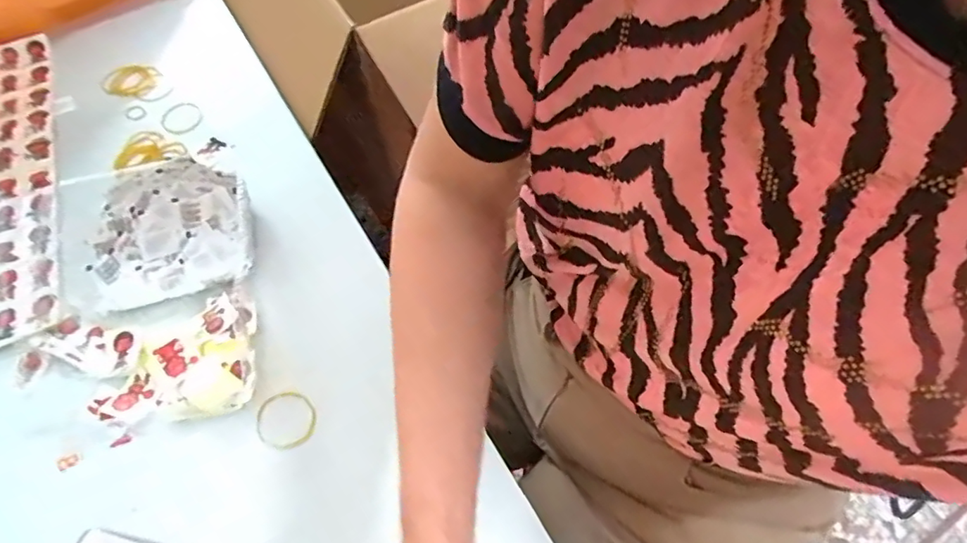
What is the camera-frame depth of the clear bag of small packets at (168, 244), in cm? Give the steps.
Opposite edges: (60, 236), (252, 238)
Physical span across the view ~ 16.1 cm
Span in pixels = sqrt((252 - 60)**2 + (238 - 236)**2) = 192 px
Focal length ~ 550 px
Depth = focal length * physical span / span in pixels = 550 * 16.1 / 192 = 46.1 cm
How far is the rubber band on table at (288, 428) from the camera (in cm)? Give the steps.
Opposite edges: (255, 420), (317, 420)
Physical span across the view ~ 4.6 cm
Span in pixels = 317 - 255 = 62 px
Depth = focal length * physical span / span in pixels = 550 * 4.6 / 62 = 40.8 cm
